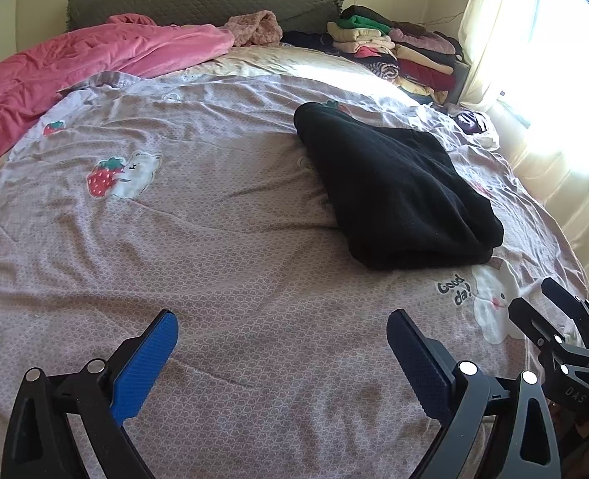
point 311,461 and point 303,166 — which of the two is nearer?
point 311,461

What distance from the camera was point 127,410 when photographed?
55mm

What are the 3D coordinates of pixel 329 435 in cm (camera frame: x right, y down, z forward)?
(2.2, 11.2, 11.6)

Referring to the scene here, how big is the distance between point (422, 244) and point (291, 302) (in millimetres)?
110

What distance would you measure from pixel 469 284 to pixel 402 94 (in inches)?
34.38

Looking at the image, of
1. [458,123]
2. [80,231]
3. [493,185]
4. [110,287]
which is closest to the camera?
[110,287]

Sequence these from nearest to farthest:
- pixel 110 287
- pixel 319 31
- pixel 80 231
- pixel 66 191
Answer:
pixel 110 287, pixel 80 231, pixel 66 191, pixel 319 31

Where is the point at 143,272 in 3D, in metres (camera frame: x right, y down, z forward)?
(-0.108, 0.024, 0.162)

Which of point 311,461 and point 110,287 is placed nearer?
point 311,461

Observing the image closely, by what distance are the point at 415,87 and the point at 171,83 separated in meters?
1.63

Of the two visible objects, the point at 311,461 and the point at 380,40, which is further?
the point at 380,40

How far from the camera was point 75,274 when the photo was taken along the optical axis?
0.14 meters

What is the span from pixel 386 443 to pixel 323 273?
132 mm

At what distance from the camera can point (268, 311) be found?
0.519 ft

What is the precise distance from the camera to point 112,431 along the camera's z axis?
0.04m

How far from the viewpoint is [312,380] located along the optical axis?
0.447ft

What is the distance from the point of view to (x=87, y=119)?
318mm

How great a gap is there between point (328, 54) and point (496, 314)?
1.61 metres

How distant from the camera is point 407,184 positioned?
196 millimetres

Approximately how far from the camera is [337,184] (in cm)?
22.3

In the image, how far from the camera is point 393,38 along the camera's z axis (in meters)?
1.27

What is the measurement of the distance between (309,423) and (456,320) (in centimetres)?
14.5

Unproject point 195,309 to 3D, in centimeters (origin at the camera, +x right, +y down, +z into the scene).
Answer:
(-6.1, 4.3, 14.8)
